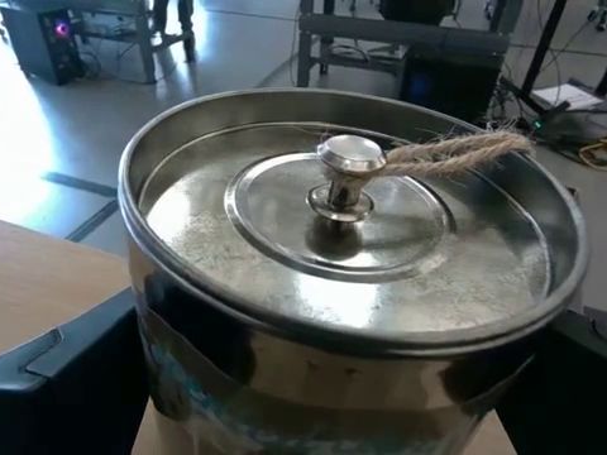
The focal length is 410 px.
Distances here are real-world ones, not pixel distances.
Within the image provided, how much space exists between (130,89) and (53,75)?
0.557m

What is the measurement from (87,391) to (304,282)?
41 mm

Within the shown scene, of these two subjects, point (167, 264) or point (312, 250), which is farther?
point (312, 250)

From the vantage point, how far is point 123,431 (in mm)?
76

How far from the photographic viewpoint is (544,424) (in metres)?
0.077

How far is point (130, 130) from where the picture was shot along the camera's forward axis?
7.761 feet

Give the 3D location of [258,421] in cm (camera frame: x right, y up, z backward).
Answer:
(-0.8, -3.2, -6.8)

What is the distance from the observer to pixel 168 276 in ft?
0.204

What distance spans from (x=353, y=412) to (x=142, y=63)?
3405 mm

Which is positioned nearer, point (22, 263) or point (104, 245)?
point (22, 263)

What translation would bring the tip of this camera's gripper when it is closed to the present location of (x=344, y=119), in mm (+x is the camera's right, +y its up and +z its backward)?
(9, 53, -22)

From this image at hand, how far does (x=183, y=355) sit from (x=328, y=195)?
0.157 feet

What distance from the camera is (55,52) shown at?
2733 mm

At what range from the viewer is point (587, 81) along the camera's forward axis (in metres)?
2.933

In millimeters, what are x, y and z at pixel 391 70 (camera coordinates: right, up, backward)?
(548, 990, -2590)

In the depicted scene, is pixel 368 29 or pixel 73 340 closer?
pixel 73 340

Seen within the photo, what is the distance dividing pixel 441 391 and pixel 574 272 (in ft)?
0.112

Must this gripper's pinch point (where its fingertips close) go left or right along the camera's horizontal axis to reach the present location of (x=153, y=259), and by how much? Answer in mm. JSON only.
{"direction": "left", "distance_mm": 28}

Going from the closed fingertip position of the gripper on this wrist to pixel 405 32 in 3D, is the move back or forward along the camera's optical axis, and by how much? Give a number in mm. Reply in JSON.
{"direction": "forward", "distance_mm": 2194}

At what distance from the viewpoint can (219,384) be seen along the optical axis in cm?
6.6

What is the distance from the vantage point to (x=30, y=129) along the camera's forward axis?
7.594 ft

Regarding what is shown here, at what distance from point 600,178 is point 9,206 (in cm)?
292.3

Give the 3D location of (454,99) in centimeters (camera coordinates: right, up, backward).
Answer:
(80.1, 68.3, -221.0)

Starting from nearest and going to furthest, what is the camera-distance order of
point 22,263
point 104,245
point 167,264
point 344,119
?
point 167,264 → point 344,119 → point 22,263 → point 104,245

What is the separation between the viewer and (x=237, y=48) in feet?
11.849

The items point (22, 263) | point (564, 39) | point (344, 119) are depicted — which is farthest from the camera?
point (564, 39)

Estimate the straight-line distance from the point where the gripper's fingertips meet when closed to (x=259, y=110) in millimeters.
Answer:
58
